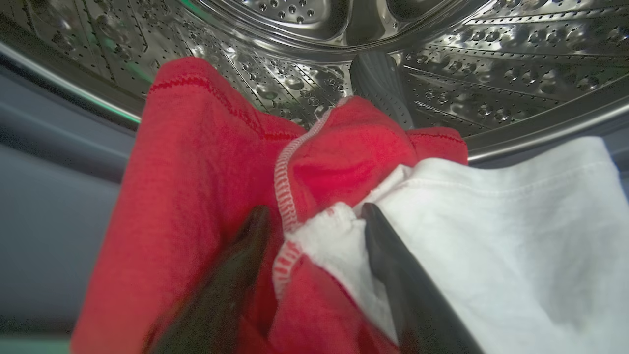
### How far does the camera sit from point <374, 18> (millimetres)? Reply in plain English.
Point <374, 18> appears at a camera distance of 317 mm.

### Figure out whether point <492, 136> or point <76, 73> is nearer the camera. Reply in plain English.
In the depth comparison of point <76, 73> and point <492, 136>, the closer one is point <76, 73>.

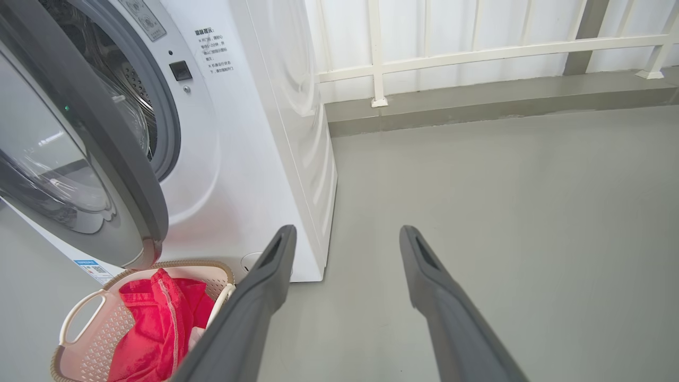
### How far does the camera sit from point <257, 126> (millimetres)? Reply in plain English.
Point <257, 126> appears at a camera distance of 357 mm.

### Figure out whether point <603, 30> or point <499, 261> is nearer the camera. Reply in plain English.
In the depth comparison of point <499, 261> and point <603, 30>, the closer one is point <499, 261>.

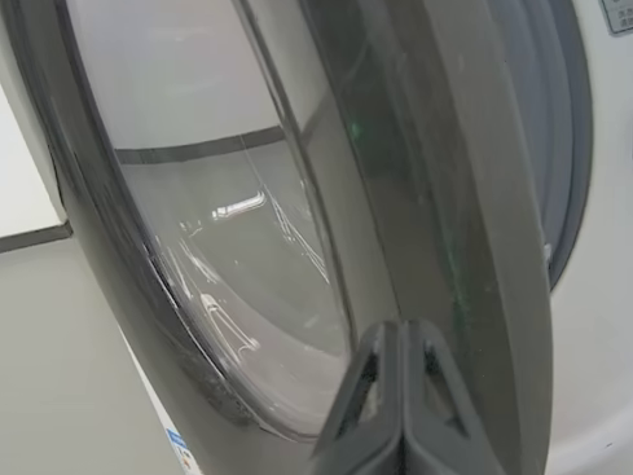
### How far does the camera sit from point <404, 259> (millimetres)? Reply in plain English.
Point <404, 259> appears at a camera distance of 108 mm.

### Figure out whether point <13, 262> or point <462, 183> is nearer the camera. Reply in plain English.
In the depth comparison of point <462, 183> and point <13, 262>, the closer one is point <462, 183>.

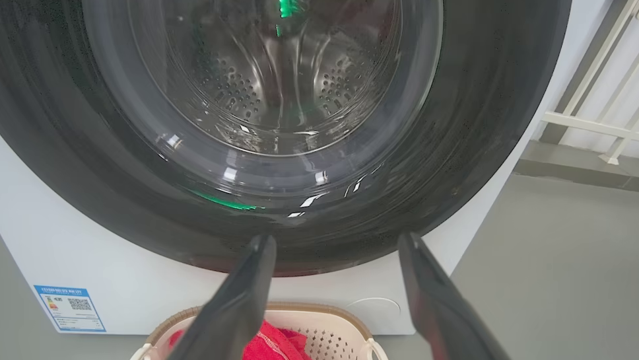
### How far does the camera sit from point <577, 209> (millimetres)? Reply in plain English.
Point <577, 209> appears at a camera distance of 1110 mm.

### Figure out whether point <92, 48> or point <593, 345> is nearer the camera. Reply in plain English.
In the depth comparison of point <593, 345> and point <92, 48>, the closer one is point <92, 48>.

